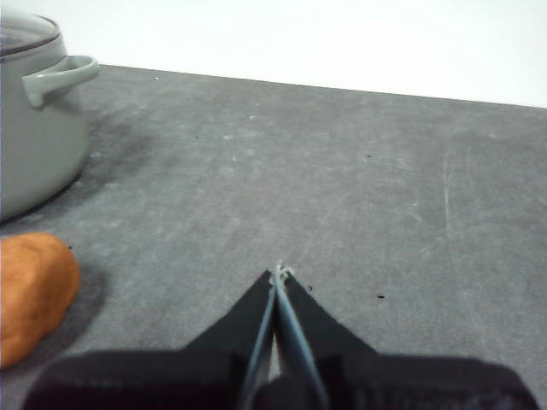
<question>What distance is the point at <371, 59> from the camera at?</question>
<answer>About 70.1 cm</answer>
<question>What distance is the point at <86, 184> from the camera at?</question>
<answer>About 39.4 cm</answer>
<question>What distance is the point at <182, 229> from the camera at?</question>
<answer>About 34.4 cm</answer>
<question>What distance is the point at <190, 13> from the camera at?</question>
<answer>About 70.1 cm</answer>
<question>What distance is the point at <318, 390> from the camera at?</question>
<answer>About 7.3 cm</answer>
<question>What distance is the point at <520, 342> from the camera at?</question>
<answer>About 26.2 cm</answer>
